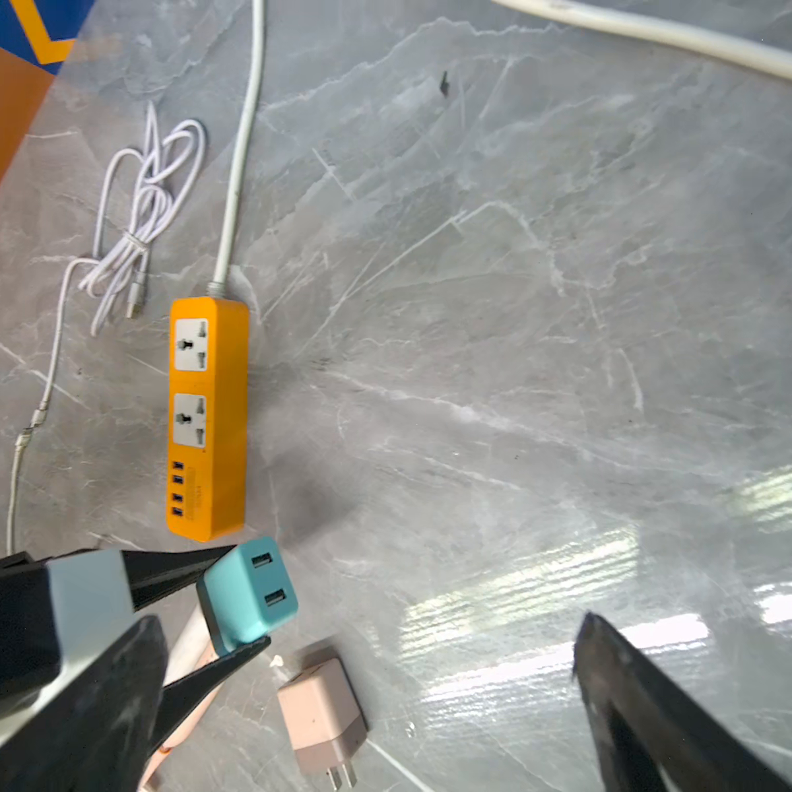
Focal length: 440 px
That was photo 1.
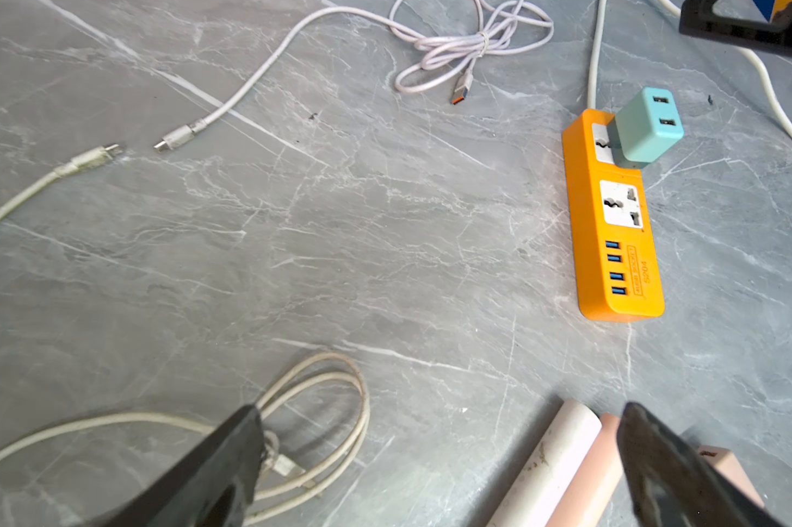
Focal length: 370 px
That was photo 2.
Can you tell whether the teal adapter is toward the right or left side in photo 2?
Right.

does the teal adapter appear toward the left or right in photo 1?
Left.

